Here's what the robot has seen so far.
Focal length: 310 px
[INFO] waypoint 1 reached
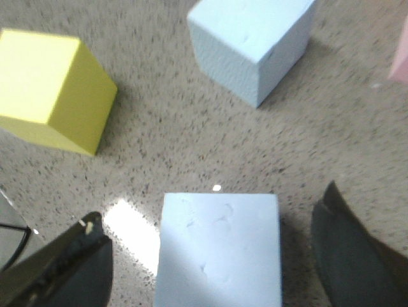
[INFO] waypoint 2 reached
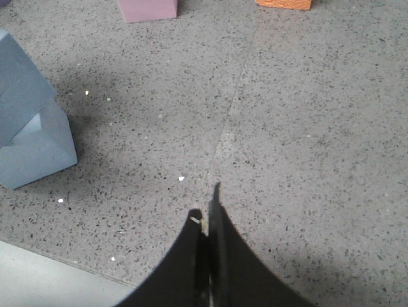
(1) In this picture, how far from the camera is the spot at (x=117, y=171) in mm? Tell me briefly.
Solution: Looks like 271 millimetres.
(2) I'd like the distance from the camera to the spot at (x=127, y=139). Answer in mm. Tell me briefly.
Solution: 286 millimetres from the camera.
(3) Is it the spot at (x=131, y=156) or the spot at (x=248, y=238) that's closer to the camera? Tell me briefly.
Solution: The spot at (x=248, y=238) is closer.
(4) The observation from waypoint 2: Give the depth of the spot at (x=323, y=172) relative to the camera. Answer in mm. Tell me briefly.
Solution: Roughly 249 millimetres.
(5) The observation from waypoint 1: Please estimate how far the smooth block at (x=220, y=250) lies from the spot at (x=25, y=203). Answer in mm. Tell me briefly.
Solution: approx 167 millimetres
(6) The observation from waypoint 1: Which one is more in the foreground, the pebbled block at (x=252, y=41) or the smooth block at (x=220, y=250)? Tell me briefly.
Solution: Going with the smooth block.
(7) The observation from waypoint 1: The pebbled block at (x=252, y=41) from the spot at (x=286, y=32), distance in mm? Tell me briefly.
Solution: Straight line: 21 millimetres.
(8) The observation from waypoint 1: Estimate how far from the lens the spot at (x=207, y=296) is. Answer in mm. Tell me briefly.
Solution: Depth: 143 millimetres.
